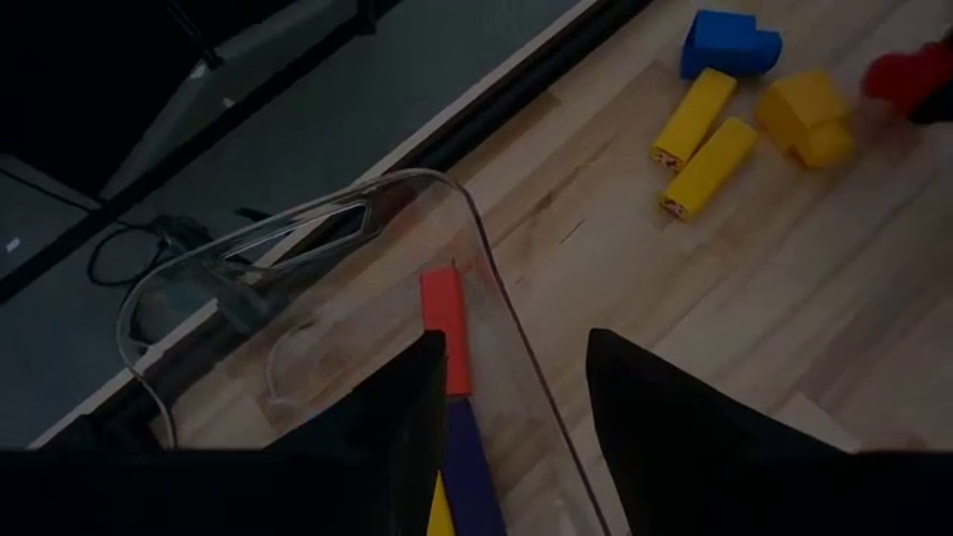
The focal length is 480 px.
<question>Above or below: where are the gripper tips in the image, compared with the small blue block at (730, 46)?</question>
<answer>Below</answer>
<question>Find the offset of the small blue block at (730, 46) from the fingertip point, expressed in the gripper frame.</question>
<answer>15.4 centimetres to the right, 8.8 centimetres up, 25.0 centimetres forward</answer>
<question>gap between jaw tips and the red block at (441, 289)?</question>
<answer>Approximately 18.9 centimetres</answer>
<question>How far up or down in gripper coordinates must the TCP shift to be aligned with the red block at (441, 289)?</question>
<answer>5.5 centimetres down</answer>
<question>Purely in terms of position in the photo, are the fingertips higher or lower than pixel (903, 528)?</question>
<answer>Higher</answer>
